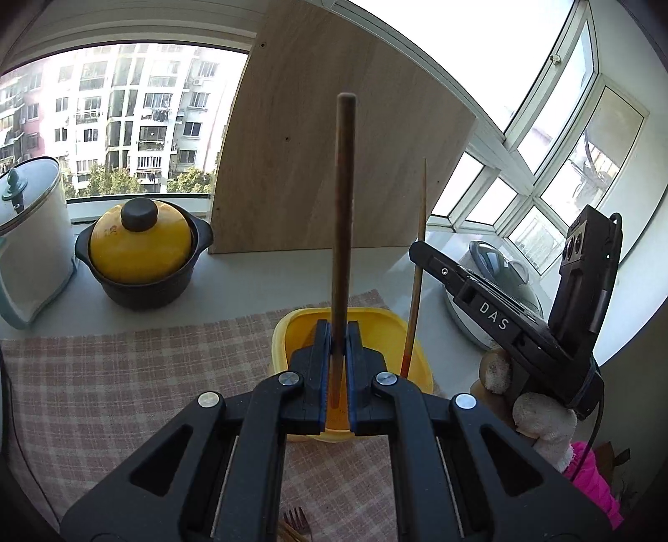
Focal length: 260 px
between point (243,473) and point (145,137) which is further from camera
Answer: Point (145,137).
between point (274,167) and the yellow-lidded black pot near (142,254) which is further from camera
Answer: Point (274,167).
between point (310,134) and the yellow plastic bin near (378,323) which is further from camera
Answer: Point (310,134).
